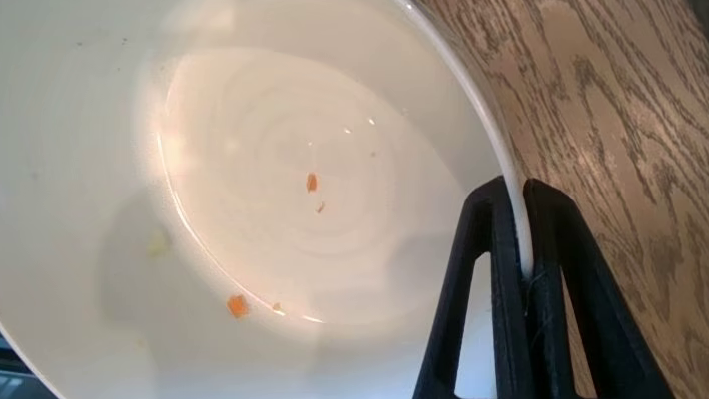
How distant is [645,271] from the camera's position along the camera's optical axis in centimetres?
60.1

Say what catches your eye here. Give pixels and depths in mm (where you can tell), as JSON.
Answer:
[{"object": "dish", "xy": [157, 180]}, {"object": "wood floor", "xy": [674, 210], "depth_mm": 589}]

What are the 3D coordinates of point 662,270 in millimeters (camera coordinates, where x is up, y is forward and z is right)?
(-71, 597, 305)

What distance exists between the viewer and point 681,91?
1.902ft

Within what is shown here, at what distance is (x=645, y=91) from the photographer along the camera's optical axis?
23.15 inches

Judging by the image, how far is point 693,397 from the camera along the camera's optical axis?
60.3 cm

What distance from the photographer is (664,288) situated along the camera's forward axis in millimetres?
598

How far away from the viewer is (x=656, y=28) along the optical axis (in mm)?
582

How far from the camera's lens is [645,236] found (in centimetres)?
59.8

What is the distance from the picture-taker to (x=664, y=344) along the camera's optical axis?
1.976 feet
